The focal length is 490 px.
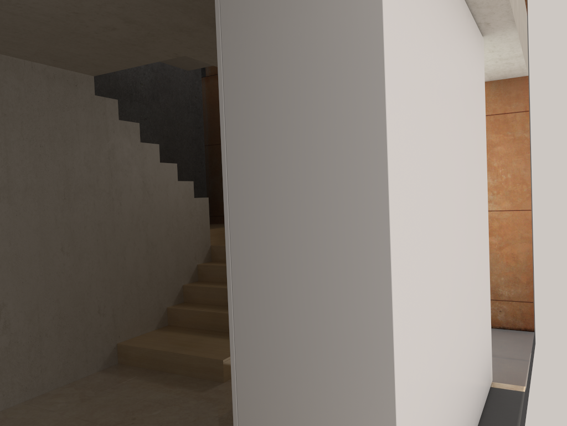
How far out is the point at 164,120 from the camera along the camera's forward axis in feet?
19.9

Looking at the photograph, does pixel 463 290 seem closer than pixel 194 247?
Yes

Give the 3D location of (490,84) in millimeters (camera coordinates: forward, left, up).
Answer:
(4974, -2095, 1298)

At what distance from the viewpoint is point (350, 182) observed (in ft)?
4.94

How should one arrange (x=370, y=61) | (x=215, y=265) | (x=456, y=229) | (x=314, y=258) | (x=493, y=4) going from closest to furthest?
(x=370, y=61)
(x=314, y=258)
(x=456, y=229)
(x=493, y=4)
(x=215, y=265)

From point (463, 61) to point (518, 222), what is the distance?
276 cm

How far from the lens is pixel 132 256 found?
452cm

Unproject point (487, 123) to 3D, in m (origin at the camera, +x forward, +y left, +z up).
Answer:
(5.00, -2.08, 0.91)

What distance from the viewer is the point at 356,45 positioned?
4.84ft

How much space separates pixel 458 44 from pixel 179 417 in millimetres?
2807

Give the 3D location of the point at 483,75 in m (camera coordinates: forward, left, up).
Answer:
(3.44, -1.40, 0.96)

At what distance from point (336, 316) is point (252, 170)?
22.0 inches

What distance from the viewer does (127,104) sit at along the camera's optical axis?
555cm

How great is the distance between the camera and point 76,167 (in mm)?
4006

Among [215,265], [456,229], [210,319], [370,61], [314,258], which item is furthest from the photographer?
[215,265]

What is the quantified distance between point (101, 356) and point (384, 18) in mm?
3765

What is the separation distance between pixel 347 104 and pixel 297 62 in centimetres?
23

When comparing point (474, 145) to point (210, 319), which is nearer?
point (474, 145)

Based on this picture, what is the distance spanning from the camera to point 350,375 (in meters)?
1.54

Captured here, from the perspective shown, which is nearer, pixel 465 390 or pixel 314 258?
pixel 314 258

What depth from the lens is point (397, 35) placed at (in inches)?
61.6

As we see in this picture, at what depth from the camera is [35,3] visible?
2631 millimetres

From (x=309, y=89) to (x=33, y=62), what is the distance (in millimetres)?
2991
